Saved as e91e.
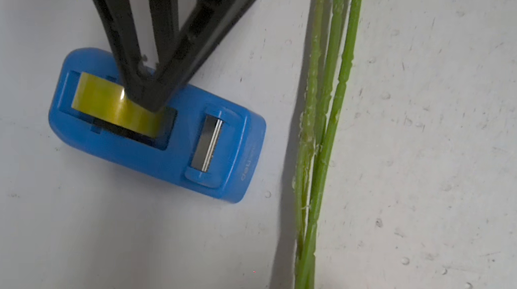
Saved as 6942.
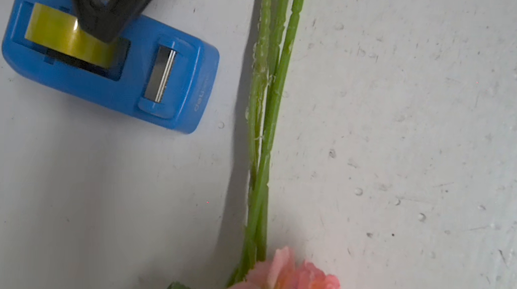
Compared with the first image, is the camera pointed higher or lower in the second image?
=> Lower
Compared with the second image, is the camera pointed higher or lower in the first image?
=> Higher
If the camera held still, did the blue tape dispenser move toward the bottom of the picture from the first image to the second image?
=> No
